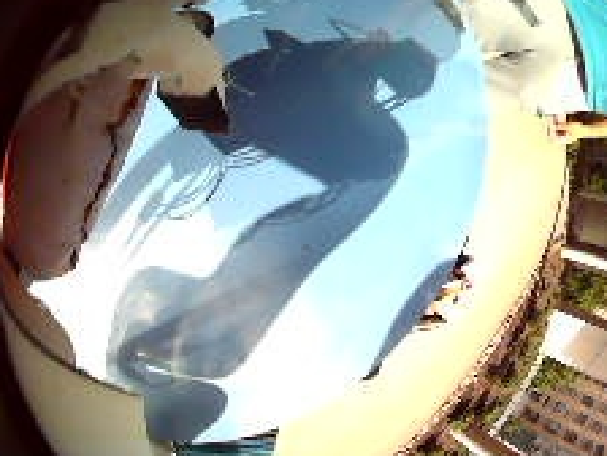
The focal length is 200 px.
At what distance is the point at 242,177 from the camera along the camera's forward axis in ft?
0.634

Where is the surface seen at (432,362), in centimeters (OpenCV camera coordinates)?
(131.0, 148.5, 164.8)

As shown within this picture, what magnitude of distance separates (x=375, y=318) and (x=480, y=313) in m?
2.825

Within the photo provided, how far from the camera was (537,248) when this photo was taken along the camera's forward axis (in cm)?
231.8

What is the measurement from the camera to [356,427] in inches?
58.67

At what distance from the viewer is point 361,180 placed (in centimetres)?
23.0

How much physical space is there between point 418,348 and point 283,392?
1859 mm

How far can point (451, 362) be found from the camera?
1843 millimetres

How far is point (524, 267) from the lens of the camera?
7.227 ft

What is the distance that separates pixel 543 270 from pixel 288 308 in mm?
6543

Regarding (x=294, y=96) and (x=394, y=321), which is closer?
(x=294, y=96)

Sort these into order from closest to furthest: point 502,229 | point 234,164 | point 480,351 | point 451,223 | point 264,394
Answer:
point 234,164 < point 264,394 < point 451,223 < point 502,229 < point 480,351

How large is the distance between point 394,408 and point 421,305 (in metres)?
2.378

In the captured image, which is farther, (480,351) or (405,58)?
(480,351)

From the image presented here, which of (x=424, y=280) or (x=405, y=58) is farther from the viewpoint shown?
(x=424, y=280)

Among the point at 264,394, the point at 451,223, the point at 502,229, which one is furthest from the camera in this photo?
the point at 502,229

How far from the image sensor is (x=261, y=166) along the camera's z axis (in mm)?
196

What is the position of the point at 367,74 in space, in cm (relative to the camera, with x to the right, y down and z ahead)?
(6.3, -18.4, 20.2)

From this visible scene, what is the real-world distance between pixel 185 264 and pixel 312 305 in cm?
14.8

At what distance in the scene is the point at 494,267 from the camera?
171.3cm

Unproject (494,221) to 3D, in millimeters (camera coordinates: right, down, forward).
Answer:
(1968, -103, 1532)

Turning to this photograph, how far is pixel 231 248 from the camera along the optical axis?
0.665 feet

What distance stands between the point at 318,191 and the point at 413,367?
7.136 feet
